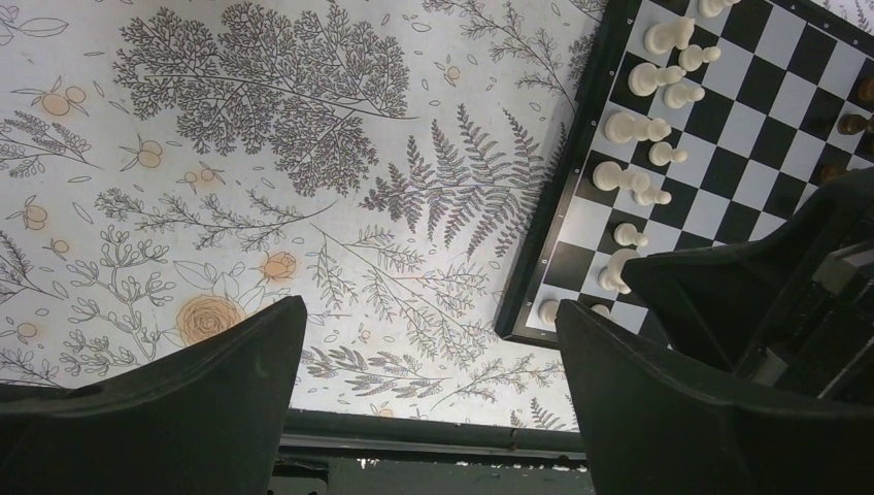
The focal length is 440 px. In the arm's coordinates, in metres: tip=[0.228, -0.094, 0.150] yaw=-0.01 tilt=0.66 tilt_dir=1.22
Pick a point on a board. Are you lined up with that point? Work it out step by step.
Board: pixel (757, 134)
Spot straight below the gripper: (379, 226)
Error right in the image ≈ 0.269 m
Error up in the image ≈ 0.059 m
Image right, in the arm's axes = (cos(yaw), sin(yaw)) = (cos(-0.01), sin(-0.01)) = (1.000, -0.010)
Image up, in the arm's axes = (-sin(yaw), cos(yaw)) = (0.010, 1.000)
Move = error right * image right + error up * image up = 0.269 * (1.000, -0.010) + 0.059 * (0.010, 1.000) = (0.270, 0.056) m
New position = tip + move = (0.228, -0.094) + (0.270, 0.056) = (0.498, -0.038) m
Length of the move = sqrt(0.270^2 + 0.056^2) = 0.276 m
Lined up (within 0.02 m)? 0.276 >= 0.02, so no
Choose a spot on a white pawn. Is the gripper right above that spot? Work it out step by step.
White pawn: pixel (663, 155)
Spot straight below the gripper: (379, 226)
Error right in the image ≈ 0.186 m
Error up in the image ≈ 0.045 m
Image right, in the arm's axes = (cos(yaw), sin(yaw)) = (cos(-0.01), sin(-0.01)) = (1.000, -0.010)
Image up, in the arm's axes = (-sin(yaw), cos(yaw)) = (0.010, 1.000)
Move = error right * image right + error up * image up = 0.186 * (1.000, -0.010) + 0.045 * (0.010, 1.000) = (0.186, 0.043) m
New position = tip + move = (0.228, -0.094) + (0.186, 0.043) = (0.414, -0.051) m
Length of the move = sqrt(0.186^2 + 0.043^2) = 0.191 m
Lined up (within 0.02 m)? 0.191 >= 0.02, so no
